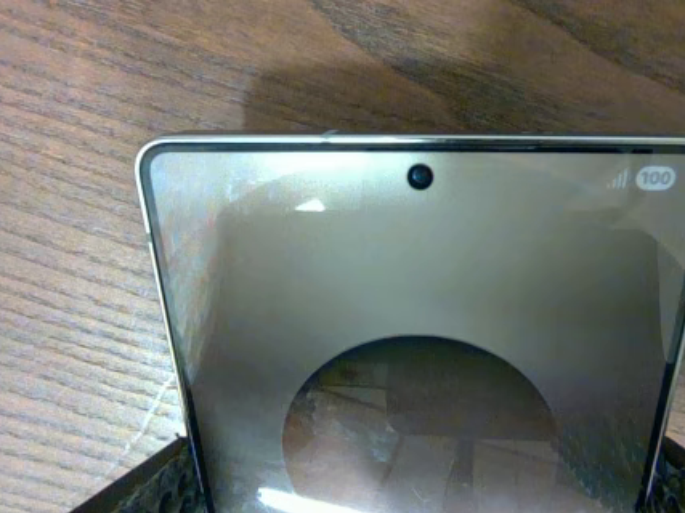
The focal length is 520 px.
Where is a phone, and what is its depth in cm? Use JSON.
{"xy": [429, 287], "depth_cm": 7.9}
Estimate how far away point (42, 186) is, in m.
0.098
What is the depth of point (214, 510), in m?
0.094
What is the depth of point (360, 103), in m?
0.096
